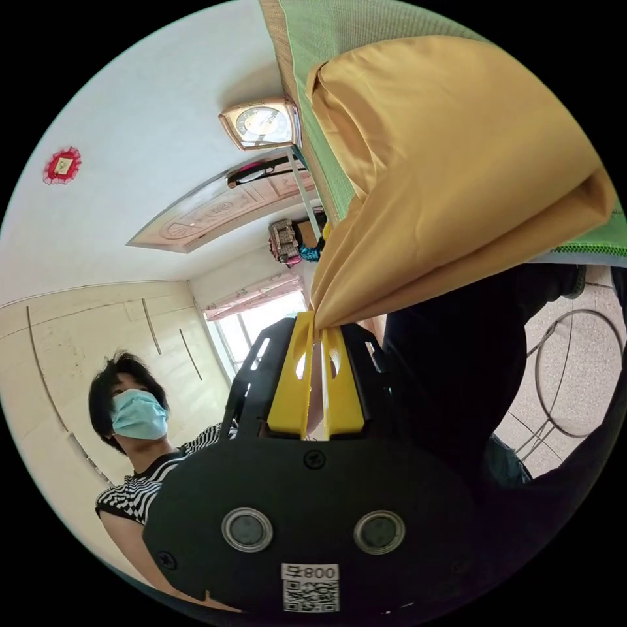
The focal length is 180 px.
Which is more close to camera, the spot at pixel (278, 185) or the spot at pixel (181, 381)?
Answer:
The spot at pixel (278, 185).
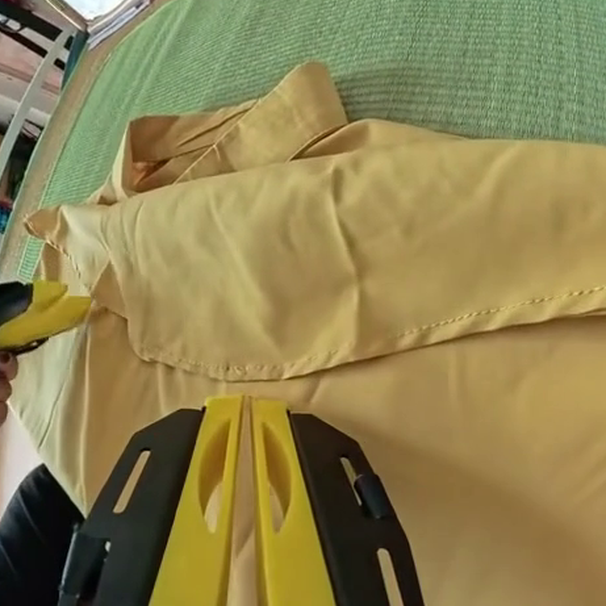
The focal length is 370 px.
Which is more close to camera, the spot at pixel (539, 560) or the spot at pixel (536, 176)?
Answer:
The spot at pixel (539, 560).
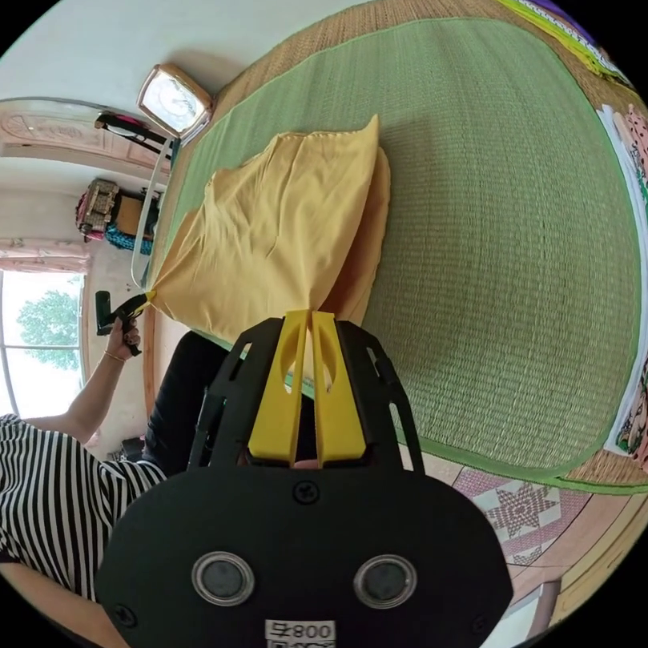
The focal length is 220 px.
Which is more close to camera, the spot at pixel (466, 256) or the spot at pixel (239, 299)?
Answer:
The spot at pixel (466, 256).
